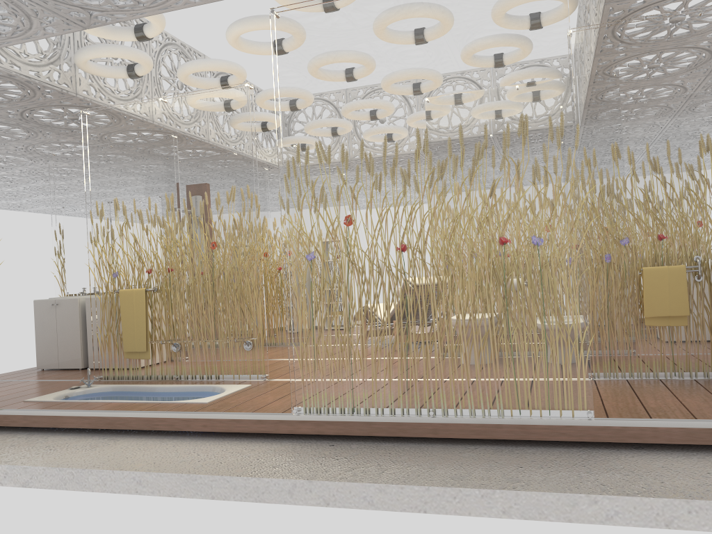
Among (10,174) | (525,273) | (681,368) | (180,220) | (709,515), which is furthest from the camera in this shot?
(10,174)

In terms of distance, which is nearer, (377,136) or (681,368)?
(377,136)

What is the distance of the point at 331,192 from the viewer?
151 inches

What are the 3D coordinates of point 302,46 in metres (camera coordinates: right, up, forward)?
(-0.34, 1.39, 3.89)

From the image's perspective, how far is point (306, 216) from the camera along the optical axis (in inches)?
153

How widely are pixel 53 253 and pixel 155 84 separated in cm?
242

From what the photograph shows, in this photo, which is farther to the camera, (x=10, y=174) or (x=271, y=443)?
(x=10, y=174)

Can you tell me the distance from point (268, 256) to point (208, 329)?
2670 mm

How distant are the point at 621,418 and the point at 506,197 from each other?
1373 mm

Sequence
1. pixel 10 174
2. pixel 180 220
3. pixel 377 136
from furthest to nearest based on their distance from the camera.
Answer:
pixel 10 174
pixel 180 220
pixel 377 136

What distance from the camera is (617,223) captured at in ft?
14.7

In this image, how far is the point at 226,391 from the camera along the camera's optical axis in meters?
4.92

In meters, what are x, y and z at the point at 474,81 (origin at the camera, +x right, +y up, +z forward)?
(0.68, 1.07, 3.56)

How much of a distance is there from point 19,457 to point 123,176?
2792 millimetres

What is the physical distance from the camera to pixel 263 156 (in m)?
8.10

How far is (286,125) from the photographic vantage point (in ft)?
12.9

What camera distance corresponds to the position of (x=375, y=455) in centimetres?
352

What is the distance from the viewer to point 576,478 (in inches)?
116

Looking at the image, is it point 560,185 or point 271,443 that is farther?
point 271,443

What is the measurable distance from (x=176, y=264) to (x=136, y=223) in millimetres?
573

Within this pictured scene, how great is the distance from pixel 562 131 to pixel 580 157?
126 cm

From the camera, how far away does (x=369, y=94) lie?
3751mm

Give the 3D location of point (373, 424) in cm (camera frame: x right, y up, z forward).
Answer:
(10, -96, 377)
